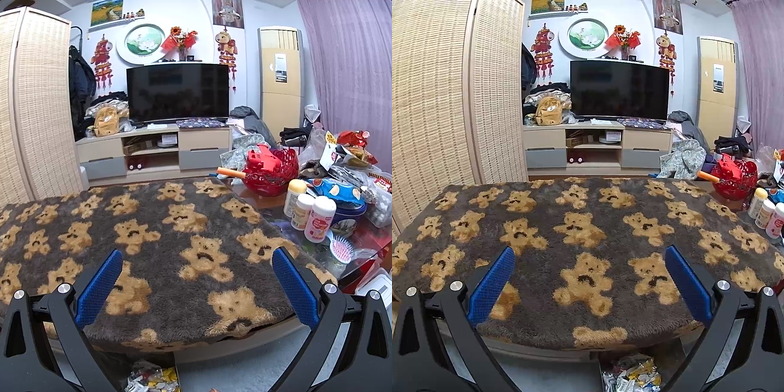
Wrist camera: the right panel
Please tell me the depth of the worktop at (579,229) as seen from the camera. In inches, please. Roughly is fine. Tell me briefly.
From where the picture was taken, the worktop at (579,229) is about 17 in away.
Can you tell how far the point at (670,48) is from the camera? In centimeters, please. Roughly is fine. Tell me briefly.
The point at (670,48) appears at a camera distance of 154 cm.
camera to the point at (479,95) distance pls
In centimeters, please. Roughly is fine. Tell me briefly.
Relative to the camera, the point at (479,95) sits at a depth of 66 cm.
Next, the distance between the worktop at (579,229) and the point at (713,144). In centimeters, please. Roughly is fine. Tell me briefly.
The point at (713,144) lies at a distance from the worktop at (579,229) of about 196 cm.
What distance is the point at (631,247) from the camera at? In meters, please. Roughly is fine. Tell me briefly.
From the viewpoint of this photo, the point at (631,247) is 0.38 m away.
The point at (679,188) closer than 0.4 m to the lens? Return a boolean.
false
